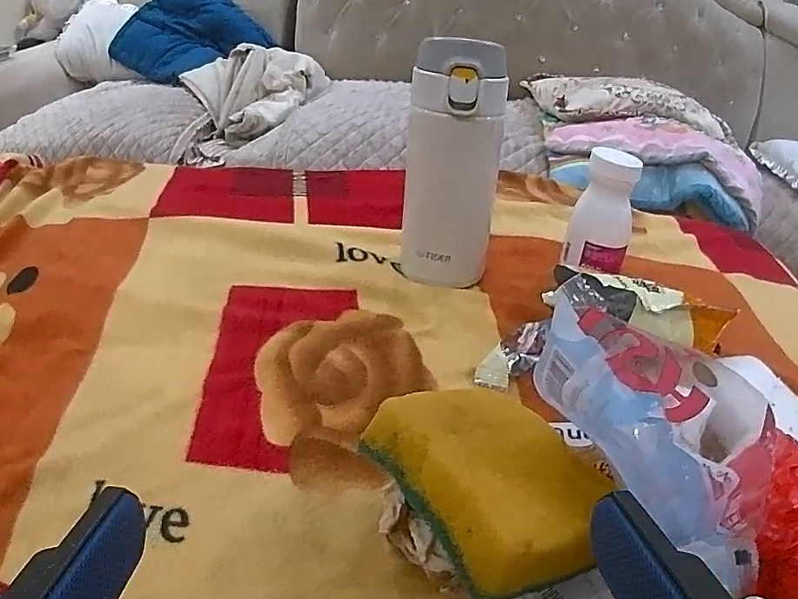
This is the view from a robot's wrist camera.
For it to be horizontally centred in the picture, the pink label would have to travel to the left.
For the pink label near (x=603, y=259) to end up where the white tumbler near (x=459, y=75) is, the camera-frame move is 0.120 meters left, 0.094 meters up and 0.083 meters back.
